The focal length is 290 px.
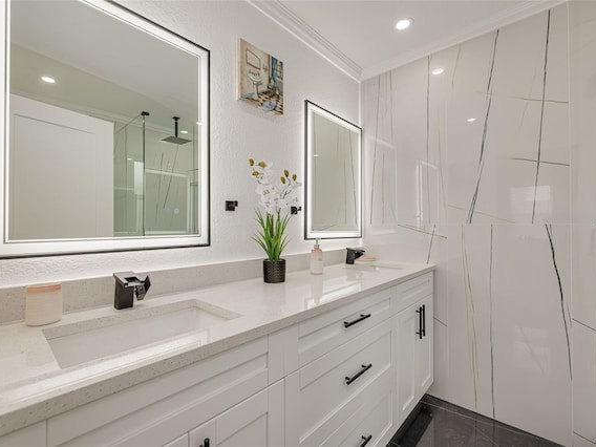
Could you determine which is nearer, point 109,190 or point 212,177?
point 109,190

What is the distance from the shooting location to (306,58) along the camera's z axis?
2039 millimetres

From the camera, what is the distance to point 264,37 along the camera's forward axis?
1735 millimetres

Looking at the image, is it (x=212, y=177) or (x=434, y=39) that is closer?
(x=212, y=177)

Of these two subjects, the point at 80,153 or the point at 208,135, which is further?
the point at 208,135

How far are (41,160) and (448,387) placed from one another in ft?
8.26

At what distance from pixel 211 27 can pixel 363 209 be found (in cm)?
169

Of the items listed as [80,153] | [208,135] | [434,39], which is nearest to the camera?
[80,153]

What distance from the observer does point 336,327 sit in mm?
1145

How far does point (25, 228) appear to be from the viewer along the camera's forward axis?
94cm

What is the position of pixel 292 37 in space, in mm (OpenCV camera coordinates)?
(-38, -1221, 1918)

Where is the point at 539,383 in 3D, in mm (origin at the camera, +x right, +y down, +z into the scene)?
(1401, 927, 1698)

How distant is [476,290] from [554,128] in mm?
1053

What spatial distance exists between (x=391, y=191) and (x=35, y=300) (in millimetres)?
2170

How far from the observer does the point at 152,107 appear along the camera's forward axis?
1.27 m

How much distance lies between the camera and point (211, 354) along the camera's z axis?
0.72m

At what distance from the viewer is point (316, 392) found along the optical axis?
41.1 inches

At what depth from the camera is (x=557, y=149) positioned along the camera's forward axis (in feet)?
5.48

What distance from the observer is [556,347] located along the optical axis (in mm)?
1659

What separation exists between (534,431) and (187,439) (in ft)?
6.73

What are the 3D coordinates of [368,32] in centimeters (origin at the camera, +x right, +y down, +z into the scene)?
(48, -130, 199)

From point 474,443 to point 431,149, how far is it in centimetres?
182

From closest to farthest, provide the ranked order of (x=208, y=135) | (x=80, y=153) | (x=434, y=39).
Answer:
(x=80, y=153) → (x=208, y=135) → (x=434, y=39)
